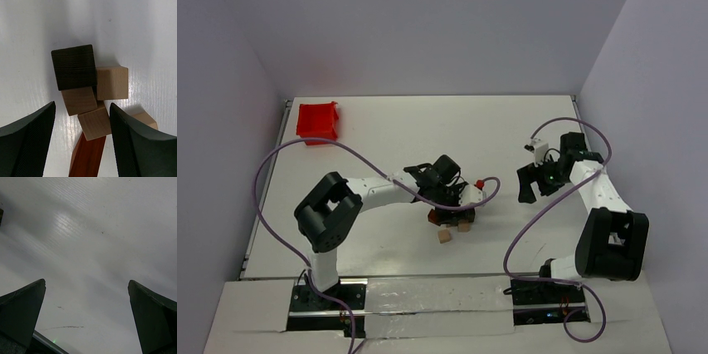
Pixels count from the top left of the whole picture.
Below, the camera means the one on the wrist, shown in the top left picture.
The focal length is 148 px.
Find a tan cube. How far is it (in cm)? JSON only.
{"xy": [112, 83], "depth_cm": 13.8}
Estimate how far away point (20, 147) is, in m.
0.075
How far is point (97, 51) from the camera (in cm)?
16.0
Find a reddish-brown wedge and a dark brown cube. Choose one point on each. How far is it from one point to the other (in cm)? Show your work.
Reddish-brown wedge: at (87, 156), depth ≈ 16.9 cm
Dark brown cube: at (74, 68), depth ≈ 10.6 cm
Gap across the image ≈ 9.4 cm
Depth gap = 16.9 − 10.6 = 6.3 cm
Total distance = √(gap across the image² + depth gap²) = √(9.4² + 6.3²) = 11.3 cm
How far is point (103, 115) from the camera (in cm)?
14.6
